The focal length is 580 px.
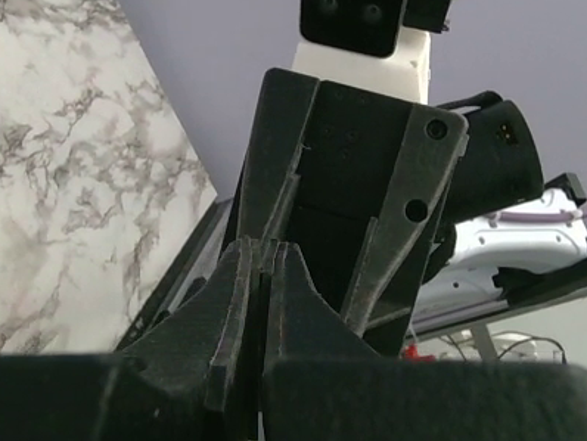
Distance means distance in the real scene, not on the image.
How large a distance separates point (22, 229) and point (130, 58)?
340mm

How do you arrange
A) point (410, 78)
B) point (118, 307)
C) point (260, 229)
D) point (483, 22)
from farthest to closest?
point (483, 22)
point (118, 307)
point (410, 78)
point (260, 229)

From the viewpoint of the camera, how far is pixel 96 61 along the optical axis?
0.656 m

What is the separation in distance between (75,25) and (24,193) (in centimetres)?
25.0

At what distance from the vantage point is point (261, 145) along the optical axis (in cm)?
21.2

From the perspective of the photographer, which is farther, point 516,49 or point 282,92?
point 516,49

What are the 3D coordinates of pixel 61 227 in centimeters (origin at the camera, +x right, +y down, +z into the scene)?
(-20.8, 0.6, 51.8)

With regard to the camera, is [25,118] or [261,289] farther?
[25,118]

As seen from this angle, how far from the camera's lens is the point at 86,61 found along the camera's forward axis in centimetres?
63.6

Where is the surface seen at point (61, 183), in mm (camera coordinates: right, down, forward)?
(-217, -35, 536)

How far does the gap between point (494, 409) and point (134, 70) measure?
766 mm

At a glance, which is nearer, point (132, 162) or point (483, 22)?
point (132, 162)

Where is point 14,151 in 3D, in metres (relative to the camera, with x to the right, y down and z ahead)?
(-0.240, -0.060, 0.491)

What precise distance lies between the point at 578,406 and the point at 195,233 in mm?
734

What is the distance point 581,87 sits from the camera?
0.740 meters

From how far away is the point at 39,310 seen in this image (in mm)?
464

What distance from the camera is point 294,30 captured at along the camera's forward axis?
76.3cm

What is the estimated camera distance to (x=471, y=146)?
0.294 m

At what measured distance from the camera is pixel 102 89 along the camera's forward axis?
0.652 m

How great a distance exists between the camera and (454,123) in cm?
20.9

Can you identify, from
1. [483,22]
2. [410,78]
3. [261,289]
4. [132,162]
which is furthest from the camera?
[483,22]

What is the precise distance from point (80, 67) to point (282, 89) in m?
0.480

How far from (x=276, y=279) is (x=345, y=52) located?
0.156 m
